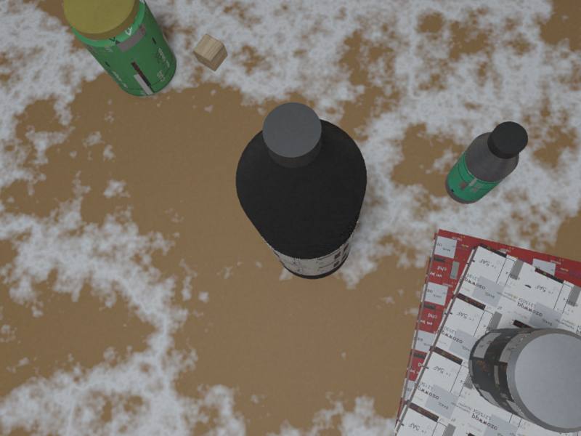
Q1. Looking at this photo, what's the depth of the cube near (210, 52) (inches)?
A1. 22.7

Q2. Which one is farther, camera-wise: pixel (509, 114) or the bottle near (303, 190)?
A2. pixel (509, 114)

Q3. Please give distance of pixel (268, 164) from the can near (531, 375). In inches, please.
A3. 10.0

Q4. From where the camera stands, is pixel (268, 164) or the can near (531, 375) closer?
A4. pixel (268, 164)

Q5. Order pixel (153, 5) and pixel (342, 251) by distance to the camera: which is closest?
A5. pixel (342, 251)

